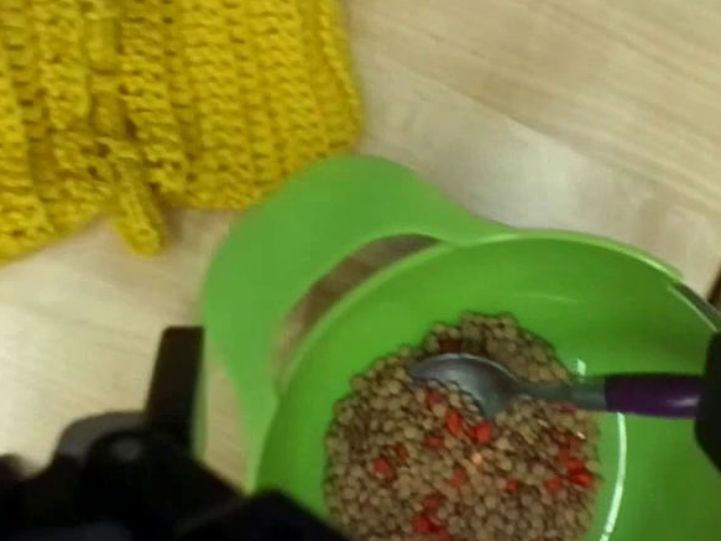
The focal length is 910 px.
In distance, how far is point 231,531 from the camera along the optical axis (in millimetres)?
91

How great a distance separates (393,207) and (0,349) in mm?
173

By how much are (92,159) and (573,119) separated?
0.637ft

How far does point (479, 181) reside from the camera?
1.233 ft

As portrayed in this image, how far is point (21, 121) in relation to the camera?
1.025ft

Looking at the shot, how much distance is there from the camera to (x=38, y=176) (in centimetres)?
31.5

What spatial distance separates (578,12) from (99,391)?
247 mm

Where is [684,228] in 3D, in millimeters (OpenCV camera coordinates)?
(134, -18, 390)

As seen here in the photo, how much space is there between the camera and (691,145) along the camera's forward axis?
1.277ft

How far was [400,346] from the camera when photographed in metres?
0.364

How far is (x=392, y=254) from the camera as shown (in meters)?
0.314

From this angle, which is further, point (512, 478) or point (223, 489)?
point (512, 478)

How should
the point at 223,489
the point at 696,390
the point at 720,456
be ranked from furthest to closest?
1. the point at 696,390
2. the point at 720,456
3. the point at 223,489

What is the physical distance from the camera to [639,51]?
38.3 centimetres

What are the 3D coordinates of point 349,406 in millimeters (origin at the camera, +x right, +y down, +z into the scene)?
(-5, 54, 363)

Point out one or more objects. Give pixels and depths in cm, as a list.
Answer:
- purple-handled spoon (649, 396): 31.6 cm
- bowl (674, 493): 36.5 cm

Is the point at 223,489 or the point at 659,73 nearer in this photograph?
the point at 223,489

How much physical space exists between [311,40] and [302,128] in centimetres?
3.3
